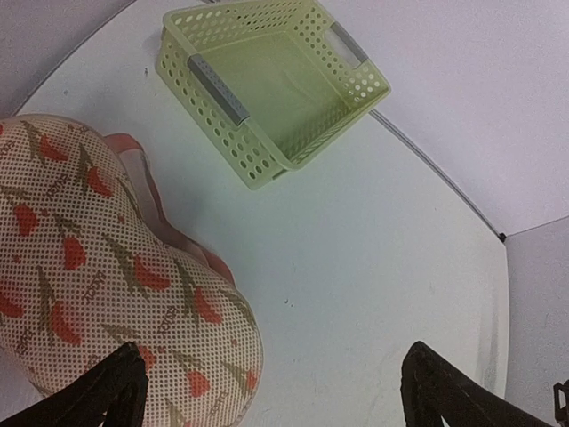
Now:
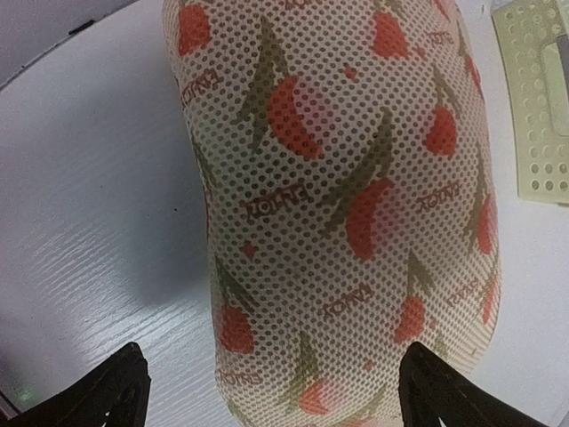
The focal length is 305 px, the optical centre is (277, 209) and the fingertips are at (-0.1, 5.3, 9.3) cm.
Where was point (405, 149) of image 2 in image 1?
[56, 280]
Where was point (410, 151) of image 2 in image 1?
[59, 279]
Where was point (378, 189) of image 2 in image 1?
[56, 309]
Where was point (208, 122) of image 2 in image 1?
out of view
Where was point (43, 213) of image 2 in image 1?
out of view
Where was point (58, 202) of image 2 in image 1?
out of view
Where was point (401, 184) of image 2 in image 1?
[66, 298]
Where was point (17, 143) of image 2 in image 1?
out of view
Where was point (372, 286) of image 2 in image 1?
[96, 353]
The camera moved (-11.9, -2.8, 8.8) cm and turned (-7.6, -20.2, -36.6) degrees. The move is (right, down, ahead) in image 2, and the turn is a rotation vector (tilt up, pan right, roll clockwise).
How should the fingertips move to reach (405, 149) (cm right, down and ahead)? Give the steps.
Same point in image 1: (56, 280)
Lens distortion: too large to triangulate
Estimated depth ≈ 10.4 cm
Right of the camera ≈ 4.7 cm
Down from the camera ≈ -2.2 cm
From the fingertips = (right, down, depth) − fingertips = (4.7, -2.2, 10.4) − (-0.1, 5.3, 9.3) = (4.8, -7.5, 1.1) cm
Is that point where the fingertips would close? no
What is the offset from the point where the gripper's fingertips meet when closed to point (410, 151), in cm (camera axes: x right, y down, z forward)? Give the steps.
Same point in image 1: (59, 279)
Lens distortion: too large to triangulate
Estimated depth ≈ 10.4 cm
Right of the camera ≈ 4.9 cm
Down from the camera ≈ -2.1 cm
From the fingertips = (right, down, depth) − fingertips = (4.9, -2.1, 10.4) − (-0.1, 5.3, 9.3) = (5.0, -7.4, 1.1) cm
Is that point where the fingertips would close? no
